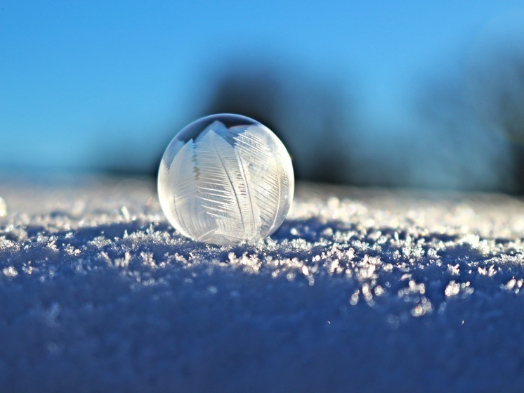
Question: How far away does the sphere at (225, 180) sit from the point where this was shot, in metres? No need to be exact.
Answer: 0.21 m

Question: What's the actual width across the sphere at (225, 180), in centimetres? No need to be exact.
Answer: 4 cm

